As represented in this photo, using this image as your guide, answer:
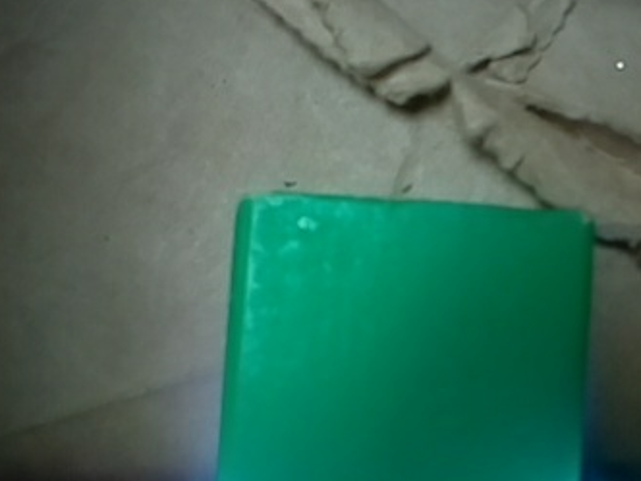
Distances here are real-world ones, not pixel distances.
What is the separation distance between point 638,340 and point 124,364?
57mm

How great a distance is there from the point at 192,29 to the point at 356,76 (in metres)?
0.021

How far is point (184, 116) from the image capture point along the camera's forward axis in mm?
74

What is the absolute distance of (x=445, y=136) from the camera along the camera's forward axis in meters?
0.068

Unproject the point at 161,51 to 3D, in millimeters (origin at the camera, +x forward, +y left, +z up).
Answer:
(76, 18, 22)

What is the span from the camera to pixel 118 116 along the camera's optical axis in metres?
0.075

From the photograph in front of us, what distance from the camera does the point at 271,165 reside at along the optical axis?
7.2 cm

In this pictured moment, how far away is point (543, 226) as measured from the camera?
2.10 inches

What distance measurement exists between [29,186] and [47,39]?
1.8cm

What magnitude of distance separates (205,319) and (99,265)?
14 millimetres

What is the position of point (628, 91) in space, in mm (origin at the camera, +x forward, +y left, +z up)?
(69, -34, 16)

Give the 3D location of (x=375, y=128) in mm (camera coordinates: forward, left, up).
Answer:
(70, -6, 12)

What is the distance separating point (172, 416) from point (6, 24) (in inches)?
2.02

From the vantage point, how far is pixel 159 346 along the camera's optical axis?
0.071 meters

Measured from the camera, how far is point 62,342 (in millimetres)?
72

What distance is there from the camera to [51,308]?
0.073 m

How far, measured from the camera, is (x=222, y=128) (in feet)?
0.241
